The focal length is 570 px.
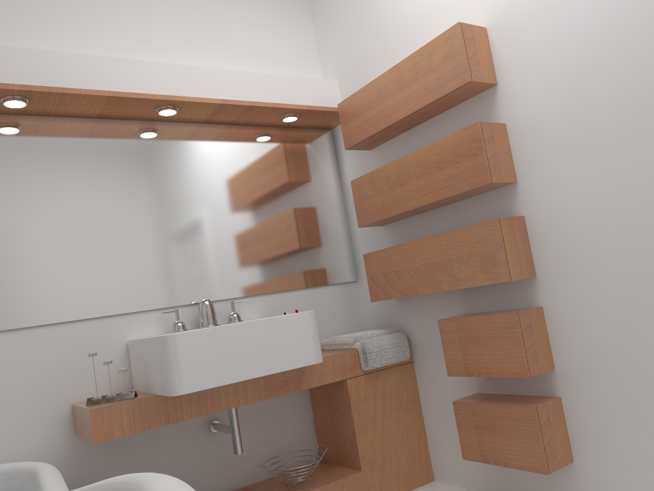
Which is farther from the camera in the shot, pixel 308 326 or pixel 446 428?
pixel 446 428

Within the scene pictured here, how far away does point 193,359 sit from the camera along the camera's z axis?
2.05 metres

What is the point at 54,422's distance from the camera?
2259mm

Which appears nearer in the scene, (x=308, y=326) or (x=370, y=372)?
(x=308, y=326)

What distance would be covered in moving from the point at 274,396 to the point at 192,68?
1577mm

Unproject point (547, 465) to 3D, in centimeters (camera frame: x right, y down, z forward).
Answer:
(80, 80, 206)

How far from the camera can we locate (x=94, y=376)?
7.76ft

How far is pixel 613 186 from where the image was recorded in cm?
194

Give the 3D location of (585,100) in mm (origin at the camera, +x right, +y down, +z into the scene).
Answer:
(914, -513, 1998)

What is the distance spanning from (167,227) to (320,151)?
39.8 inches

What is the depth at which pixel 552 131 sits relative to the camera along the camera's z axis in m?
2.11

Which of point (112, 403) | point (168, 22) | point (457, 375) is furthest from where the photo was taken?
point (168, 22)

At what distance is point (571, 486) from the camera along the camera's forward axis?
217cm

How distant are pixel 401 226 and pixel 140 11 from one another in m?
1.66

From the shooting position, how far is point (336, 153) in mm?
3256

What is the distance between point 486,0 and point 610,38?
1.93ft

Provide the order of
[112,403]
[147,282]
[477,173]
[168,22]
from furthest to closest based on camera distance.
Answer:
[168,22], [147,282], [477,173], [112,403]

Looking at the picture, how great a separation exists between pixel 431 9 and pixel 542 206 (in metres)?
1.06

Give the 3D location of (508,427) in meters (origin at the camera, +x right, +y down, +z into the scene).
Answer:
(0.70, 0.70, 2.19)

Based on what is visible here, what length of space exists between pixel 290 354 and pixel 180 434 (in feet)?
2.27

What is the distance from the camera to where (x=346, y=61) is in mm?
3116

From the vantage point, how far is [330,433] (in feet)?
9.09

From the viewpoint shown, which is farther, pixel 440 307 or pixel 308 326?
pixel 440 307
